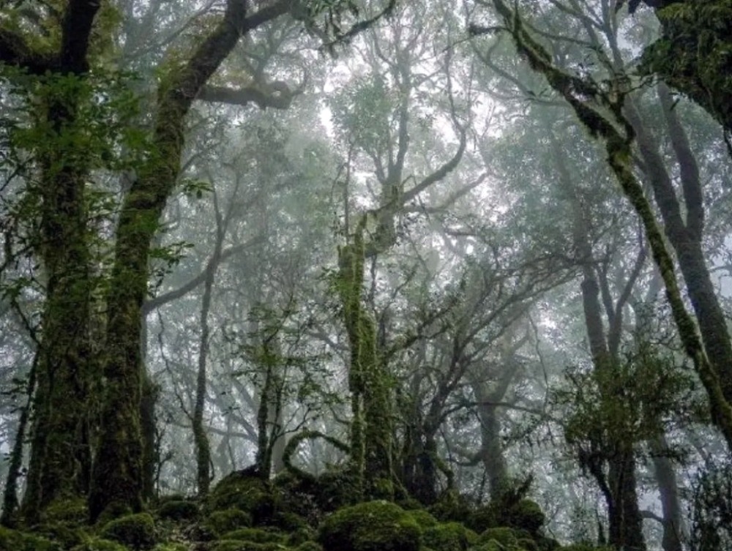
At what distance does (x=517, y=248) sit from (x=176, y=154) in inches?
506

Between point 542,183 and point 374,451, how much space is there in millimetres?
14813

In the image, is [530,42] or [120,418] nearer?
[120,418]

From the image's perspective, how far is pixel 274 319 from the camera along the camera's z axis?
10445mm

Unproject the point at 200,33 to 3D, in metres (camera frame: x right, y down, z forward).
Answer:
(-3.39, -4.95, 13.97)

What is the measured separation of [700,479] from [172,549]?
6.38 m

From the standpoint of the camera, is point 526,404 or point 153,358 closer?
point 526,404

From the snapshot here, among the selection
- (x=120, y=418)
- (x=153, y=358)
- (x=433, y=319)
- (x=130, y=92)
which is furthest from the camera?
(x=153, y=358)

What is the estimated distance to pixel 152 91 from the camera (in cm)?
1677

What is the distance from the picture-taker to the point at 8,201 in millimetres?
5789

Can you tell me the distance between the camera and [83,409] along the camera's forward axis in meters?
7.57

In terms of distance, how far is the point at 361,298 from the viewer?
1066cm

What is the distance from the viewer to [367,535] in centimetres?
554

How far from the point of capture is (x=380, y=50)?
2189 cm

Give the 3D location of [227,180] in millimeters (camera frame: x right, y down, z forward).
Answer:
(-5441, -3733, 26828)

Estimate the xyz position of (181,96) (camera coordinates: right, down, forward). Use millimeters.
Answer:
(-2658, -2579, 9836)

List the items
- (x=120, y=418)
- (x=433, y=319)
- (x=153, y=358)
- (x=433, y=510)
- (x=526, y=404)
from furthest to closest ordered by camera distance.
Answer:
(x=153, y=358) > (x=526, y=404) > (x=433, y=319) > (x=433, y=510) > (x=120, y=418)

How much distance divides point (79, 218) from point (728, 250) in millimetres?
24294

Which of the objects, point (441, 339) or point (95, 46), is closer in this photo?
point (95, 46)

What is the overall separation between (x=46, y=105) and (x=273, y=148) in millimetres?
16013

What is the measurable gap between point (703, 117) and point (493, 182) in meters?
7.83

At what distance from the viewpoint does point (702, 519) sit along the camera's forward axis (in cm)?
784

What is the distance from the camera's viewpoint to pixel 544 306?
83.9 feet
